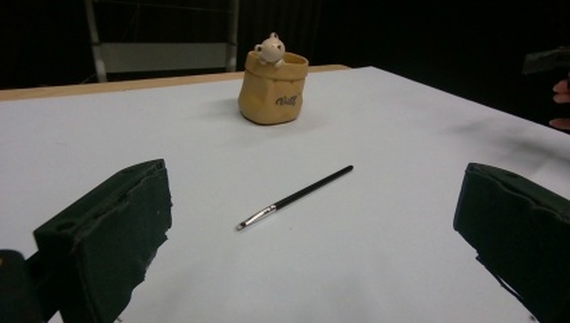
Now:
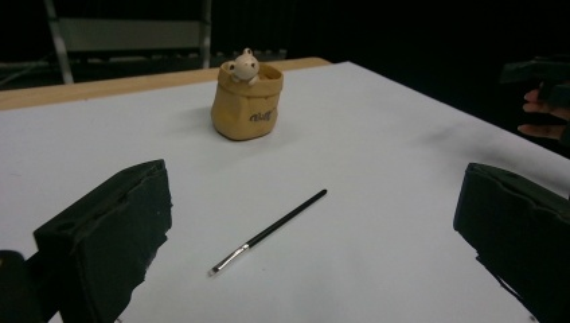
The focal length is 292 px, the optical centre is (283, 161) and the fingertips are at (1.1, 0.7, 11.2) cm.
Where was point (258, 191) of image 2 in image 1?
[284, 165]
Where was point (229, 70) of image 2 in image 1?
[256, 53]
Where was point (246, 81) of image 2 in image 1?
[273, 63]
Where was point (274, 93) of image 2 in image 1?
[300, 78]
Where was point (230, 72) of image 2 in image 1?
[257, 55]
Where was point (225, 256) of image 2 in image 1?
[253, 213]
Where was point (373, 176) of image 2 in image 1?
[398, 159]
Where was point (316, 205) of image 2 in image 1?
[341, 179]
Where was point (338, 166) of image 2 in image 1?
[362, 148]
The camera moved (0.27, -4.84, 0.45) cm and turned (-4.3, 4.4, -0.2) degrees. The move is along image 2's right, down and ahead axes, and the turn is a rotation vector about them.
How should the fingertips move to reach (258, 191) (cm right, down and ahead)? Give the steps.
In image 1: (284, 165)
Lens distortion: small
With the camera's turn undone = (284, 165) rotated by (4.3, -4.4, 0.2) degrees = (262, 143)
Parallax in y = 143 − 191 = -48 px
Pixels from centre = 143 − 161 = -18 px
Depth = (focal length × move down − pixels from centre × move ahead) / parallax = (292 × (-4.84) − (-18) × 0.45) / (-48) = (-1413.28 − (-8.1)) / (-48) = -1405.18 / (-48) = 29.3 cm
Right of the camera = (x − centre x) × depth / focal length = (258 − 283) × 29.3 / 292 = -2.5 cm
Down from the camera = (y − centre y) × depth / focal length = (191 − 161) × 29.3 / 292 = 3.0 cm
Offset = (right, down, depth) − fingertips = (-2.5, 3.0, 29.3) − (1.1, 0.7, 11.2) = (-3.6, 2.3, 18.1) cm
Between the fingers? no
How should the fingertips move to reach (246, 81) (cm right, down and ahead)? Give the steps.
In image 1: (273, 63)
Lens distortion: small
With the camera's turn undone = (273, 63) rotated by (4.3, -4.4, 0.2) degrees = (250, 37)
Parallax in y = 37 − 81 = -44 px
Pixels from centre = 37 − 161 = -124 px
Depth = (focal length × move down − pixels from centre × move ahead) / parallax = (292 × (-4.84) − (-124) × 0.45) / (-44) = (-1413.28 − (-55.8)) / (-44) = -1357.48 / (-44) = 30.9 cm
Right of the camera = (x − centre x) × depth / focal length = (246 − 283) × 30.9 / 292 = -3.9 cm
Down from the camera = (y − centre y) × depth / focal length = (81 − 161) × 30.9 / 292 = -8.5 cm
Offset = (right, down, depth) − fingertips = (-3.9, -8.5, 30.9) − (1.1, 0.7, 11.2) = (-5.0, -9.2, 19.7) cm
Between the fingers? no
